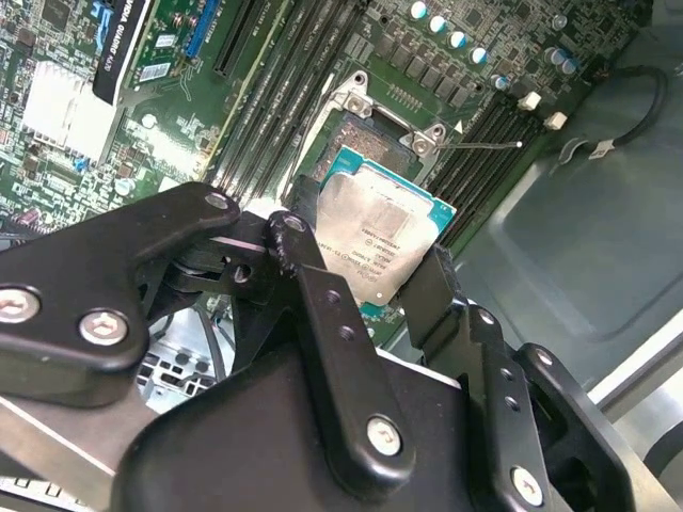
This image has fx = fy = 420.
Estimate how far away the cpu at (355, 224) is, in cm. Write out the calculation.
Actual size ≈ 4.2 cm
Endpoints: (318, 202), (419, 262)
Apparent size = √((419 − 318)² + (262 − 202)²) = 117 px
Distance from the camera = focal length × actual size / apparent size = 420 × 4.2 / 117 = 15.1 cm
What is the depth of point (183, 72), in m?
0.237
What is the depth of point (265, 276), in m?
0.111
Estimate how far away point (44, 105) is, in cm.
23.3
